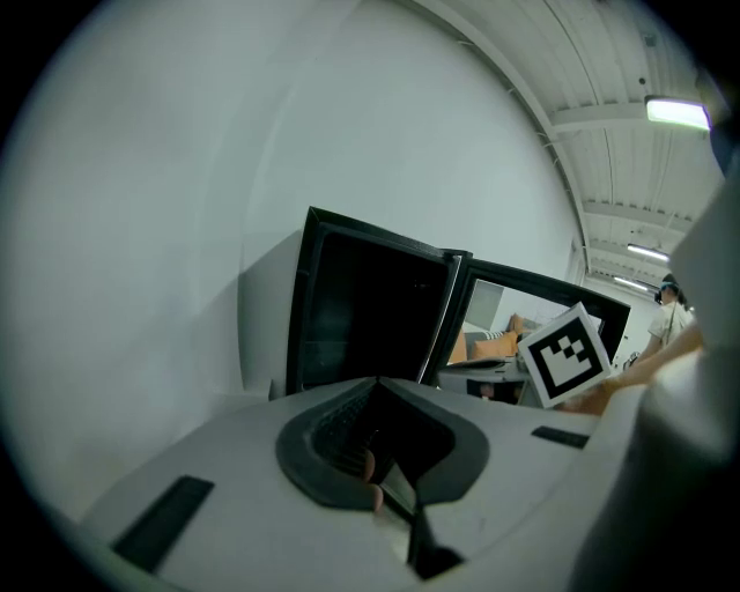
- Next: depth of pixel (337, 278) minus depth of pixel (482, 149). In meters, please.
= -0.174
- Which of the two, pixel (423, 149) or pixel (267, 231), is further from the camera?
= pixel (423, 149)
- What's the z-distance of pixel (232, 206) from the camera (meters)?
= 0.401
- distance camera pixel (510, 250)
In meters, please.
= 1.114
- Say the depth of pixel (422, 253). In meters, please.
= 0.379
